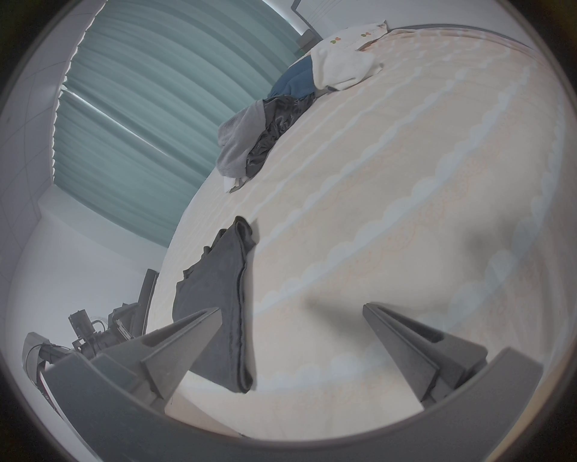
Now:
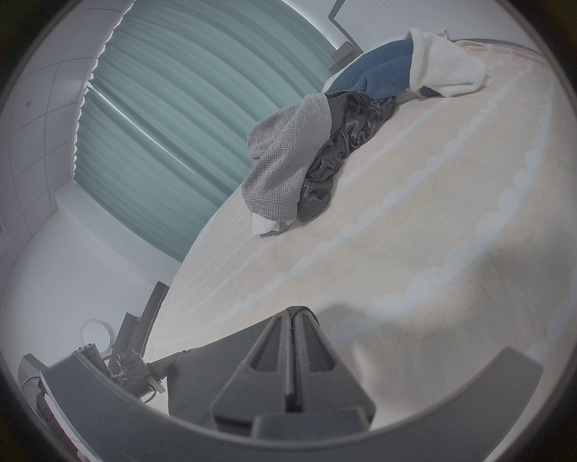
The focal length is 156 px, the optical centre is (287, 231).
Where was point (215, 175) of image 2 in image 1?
[193, 160]
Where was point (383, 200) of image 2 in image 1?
[280, 159]
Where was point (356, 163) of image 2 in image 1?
[279, 142]
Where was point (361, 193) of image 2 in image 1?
[275, 158]
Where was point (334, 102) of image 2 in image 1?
[267, 106]
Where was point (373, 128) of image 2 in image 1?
[293, 118]
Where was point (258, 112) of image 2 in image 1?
[230, 98]
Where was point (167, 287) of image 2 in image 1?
[157, 271]
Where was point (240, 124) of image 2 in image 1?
[213, 110]
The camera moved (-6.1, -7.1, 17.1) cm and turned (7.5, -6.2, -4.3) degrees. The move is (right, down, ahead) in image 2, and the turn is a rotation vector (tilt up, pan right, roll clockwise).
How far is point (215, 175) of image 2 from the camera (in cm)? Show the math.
Match in image 1: (193, 160)
Lens distortion: too large to triangulate
Depth ≈ 144.7 cm
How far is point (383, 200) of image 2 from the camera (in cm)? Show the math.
Match in image 1: (280, 159)
Lens distortion: too large to triangulate
Depth ≈ 12.9 cm
